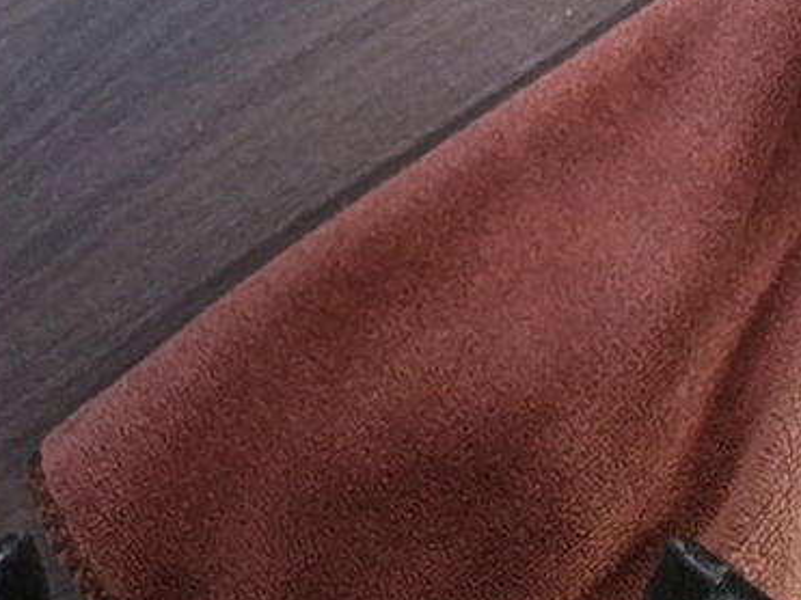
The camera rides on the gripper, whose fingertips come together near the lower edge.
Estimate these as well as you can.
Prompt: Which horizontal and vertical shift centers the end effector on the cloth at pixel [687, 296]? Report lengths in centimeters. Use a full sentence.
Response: To face the cloth head-on, the hand should translate 6 cm right and 2 cm up.

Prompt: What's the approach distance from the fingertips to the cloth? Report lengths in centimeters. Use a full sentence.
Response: The axial distance from the jaws to the cloth is 4 cm.

